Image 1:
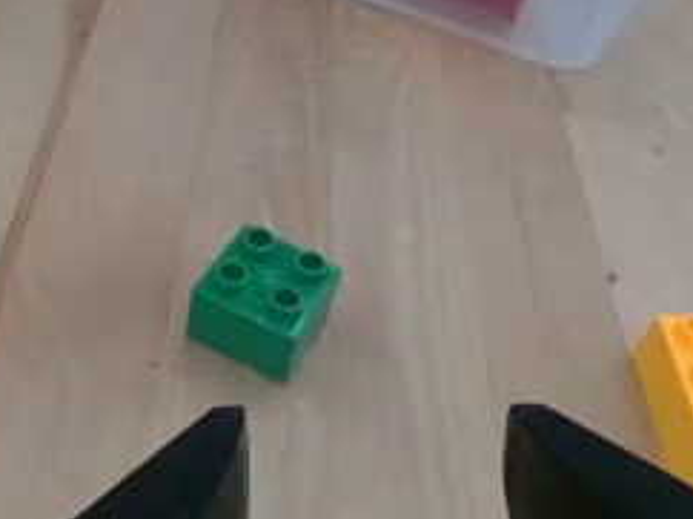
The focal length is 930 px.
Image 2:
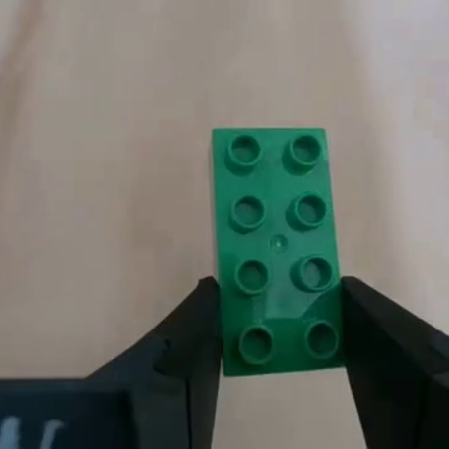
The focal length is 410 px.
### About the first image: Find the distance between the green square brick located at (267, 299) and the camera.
23.0 cm

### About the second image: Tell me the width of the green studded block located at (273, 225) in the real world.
2.9 cm

